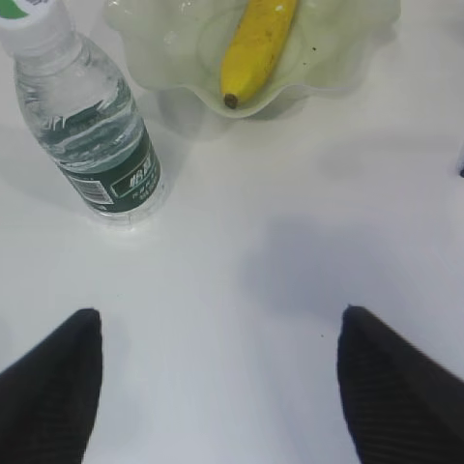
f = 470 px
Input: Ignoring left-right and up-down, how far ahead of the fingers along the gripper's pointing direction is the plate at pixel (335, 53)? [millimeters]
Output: 302
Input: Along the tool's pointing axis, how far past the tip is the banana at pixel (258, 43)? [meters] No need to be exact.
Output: 0.28
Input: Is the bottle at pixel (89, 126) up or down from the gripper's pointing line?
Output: up
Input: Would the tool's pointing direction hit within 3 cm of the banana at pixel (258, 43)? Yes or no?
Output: No
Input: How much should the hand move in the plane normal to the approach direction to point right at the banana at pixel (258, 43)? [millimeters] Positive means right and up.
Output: (32, 65)
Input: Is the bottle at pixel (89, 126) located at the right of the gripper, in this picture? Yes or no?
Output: No
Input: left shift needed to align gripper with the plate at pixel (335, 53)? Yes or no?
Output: No
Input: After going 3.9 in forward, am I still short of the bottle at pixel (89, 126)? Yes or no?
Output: Yes
